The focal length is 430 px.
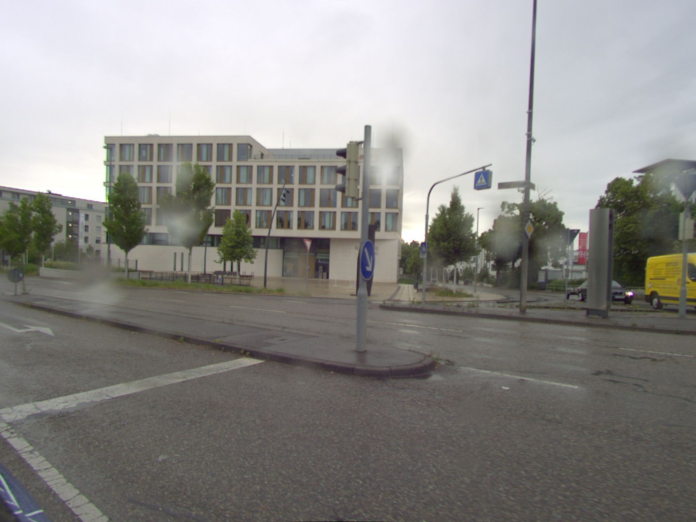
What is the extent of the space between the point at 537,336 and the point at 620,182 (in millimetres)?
40185

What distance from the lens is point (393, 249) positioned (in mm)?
62378

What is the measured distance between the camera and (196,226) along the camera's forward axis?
91.7 ft

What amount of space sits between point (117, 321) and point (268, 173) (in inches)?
2245

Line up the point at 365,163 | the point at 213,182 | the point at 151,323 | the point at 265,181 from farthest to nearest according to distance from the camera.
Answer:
the point at 265,181, the point at 213,182, the point at 151,323, the point at 365,163

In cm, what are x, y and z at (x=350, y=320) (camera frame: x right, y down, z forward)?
(7, 149, 1116)

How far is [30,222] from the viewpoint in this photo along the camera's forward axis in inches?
1516

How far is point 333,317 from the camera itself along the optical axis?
1194 cm

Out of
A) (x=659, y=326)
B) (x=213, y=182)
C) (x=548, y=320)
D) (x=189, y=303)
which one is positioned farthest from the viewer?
(x=213, y=182)

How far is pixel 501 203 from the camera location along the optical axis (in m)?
67.2

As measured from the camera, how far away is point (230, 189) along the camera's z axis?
214 ft

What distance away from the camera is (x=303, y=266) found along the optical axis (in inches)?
2657

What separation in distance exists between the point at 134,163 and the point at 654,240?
6827cm

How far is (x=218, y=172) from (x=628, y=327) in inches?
2498

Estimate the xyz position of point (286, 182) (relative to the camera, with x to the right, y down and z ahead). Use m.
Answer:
(-9.13, -11.46, 64.63)

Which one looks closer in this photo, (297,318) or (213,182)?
(297,318)

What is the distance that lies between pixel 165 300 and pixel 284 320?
871 centimetres

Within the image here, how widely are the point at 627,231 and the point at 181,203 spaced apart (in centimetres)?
3951

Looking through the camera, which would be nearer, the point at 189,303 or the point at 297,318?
the point at 297,318

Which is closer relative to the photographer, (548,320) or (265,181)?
(548,320)

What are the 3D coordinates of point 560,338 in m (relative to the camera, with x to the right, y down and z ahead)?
(4.13, 1.47, 8.51)

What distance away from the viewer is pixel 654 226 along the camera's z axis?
36.4 metres

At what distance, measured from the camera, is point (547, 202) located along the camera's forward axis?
6520 cm
